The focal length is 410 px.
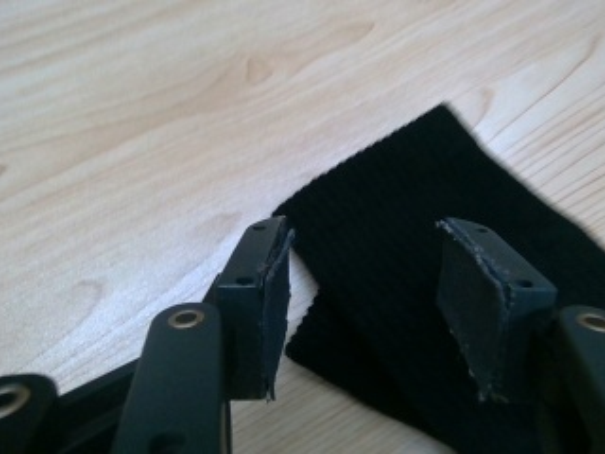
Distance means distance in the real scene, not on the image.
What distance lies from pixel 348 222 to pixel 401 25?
0.109 metres

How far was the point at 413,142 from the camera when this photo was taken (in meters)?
0.155

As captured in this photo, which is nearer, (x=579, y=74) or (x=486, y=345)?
(x=486, y=345)

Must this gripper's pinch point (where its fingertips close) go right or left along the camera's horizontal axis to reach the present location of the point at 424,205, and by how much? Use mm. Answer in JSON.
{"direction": "right", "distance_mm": 26}

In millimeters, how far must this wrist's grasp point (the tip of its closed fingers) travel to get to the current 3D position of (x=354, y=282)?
12

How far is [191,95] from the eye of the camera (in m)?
0.173

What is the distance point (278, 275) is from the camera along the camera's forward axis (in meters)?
0.088

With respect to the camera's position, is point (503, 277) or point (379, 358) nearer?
point (503, 277)

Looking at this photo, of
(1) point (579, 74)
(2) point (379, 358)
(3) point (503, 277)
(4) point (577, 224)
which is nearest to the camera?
(3) point (503, 277)

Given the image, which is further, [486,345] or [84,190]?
[84,190]

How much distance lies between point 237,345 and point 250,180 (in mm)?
90

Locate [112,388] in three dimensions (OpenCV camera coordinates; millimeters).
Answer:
(-29, 25, 65)

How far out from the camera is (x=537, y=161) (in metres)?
0.154

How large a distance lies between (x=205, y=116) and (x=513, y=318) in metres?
0.139

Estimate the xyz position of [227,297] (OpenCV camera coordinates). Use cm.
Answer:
(-1.3, 1.3, 7.4)

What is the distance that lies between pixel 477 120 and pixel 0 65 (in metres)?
0.203

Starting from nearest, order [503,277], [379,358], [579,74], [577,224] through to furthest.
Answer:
[503,277] < [379,358] < [577,224] < [579,74]

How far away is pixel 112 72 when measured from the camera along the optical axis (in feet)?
0.589

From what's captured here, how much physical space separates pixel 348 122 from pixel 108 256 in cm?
10.2

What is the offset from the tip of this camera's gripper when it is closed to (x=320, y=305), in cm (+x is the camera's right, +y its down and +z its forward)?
(-1.1, 1.5, 0.7)

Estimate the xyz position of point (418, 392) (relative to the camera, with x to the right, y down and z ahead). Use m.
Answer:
(0.029, 0.041, 0.099)

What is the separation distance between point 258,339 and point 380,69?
0.141 metres

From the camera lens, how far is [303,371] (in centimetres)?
11.9

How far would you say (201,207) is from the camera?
15.2 cm

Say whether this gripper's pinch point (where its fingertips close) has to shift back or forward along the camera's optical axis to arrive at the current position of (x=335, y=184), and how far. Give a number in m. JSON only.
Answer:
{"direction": "forward", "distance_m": 0.032}

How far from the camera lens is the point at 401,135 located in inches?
6.23

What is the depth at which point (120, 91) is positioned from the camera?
0.175 m
